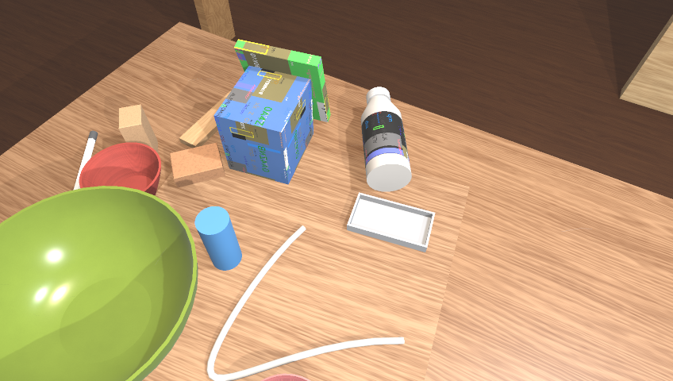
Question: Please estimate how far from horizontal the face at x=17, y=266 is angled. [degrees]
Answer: 58

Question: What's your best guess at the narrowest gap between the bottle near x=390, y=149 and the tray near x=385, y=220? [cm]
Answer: 1.1

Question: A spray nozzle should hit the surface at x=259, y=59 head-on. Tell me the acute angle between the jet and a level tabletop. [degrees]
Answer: 16

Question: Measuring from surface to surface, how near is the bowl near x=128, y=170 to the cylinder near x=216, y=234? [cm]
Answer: 8.3

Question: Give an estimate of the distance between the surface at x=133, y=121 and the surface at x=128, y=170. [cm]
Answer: 5.7

